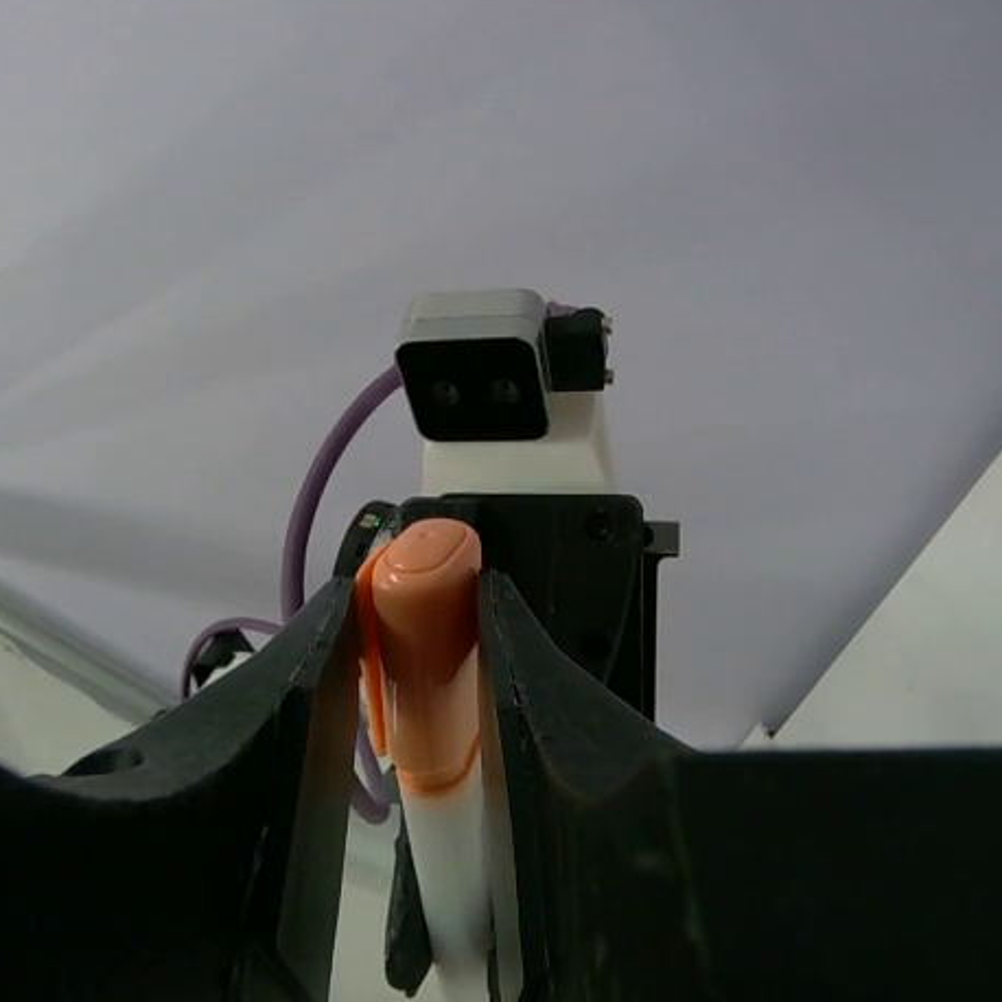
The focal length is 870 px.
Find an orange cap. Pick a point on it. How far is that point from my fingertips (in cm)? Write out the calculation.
Where the fingertips would meet: pixel (420, 595), depth ~ 14.9 cm
Orange cap: pixel (418, 580), depth ~ 13.2 cm
Ahead = object depth - fingertip depth = 13.2 - 14.9 = -1.7 cm
Right of the fingertips ~ 0.0 cm
Down from the fingertips ~ -0.4 cm
Total distance = sqrt(ahead**2 + right**2 + down**2) = sqrt((-1.7)**2 + 0.0**2 + (-0.4)**2) = 1.7 cm
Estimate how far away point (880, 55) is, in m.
0.574
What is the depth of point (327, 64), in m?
0.621
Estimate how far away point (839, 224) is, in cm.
61.1
